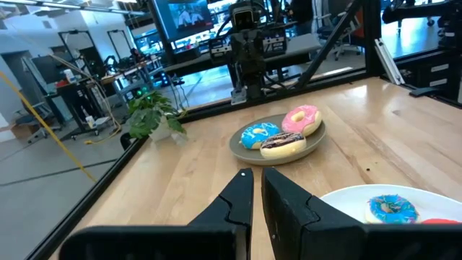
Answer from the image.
Find the left/right offset of the white plate seen at [437, 206] relative to the tips of the gripper. Use centimeters. No need to be exact.
20 centimeters right.

How far must I translate sideways so my jaws align with the blue iced sprinkled donut seen at [392, 210] in centimeters? No need to be exact.
16 centimeters right.

How far should the fingers shift up or down, in the wrist frame, to be in line with the white plate seen at [437, 206] in centimeters? No need to be exact.
10 centimeters down.

